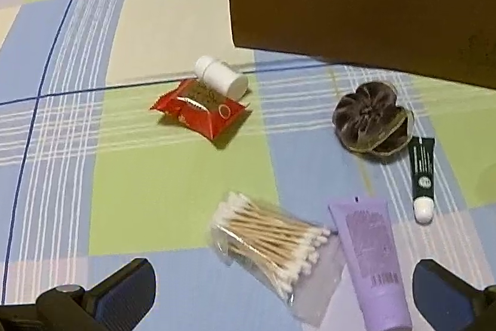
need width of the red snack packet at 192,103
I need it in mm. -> Maybe 36 millimetres.
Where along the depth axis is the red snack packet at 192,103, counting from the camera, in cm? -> Roughly 35.4 centimetres.
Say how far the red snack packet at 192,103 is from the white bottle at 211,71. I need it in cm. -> Just about 4.4 centimetres.
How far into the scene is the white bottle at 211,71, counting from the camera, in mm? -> That's 382 millimetres.
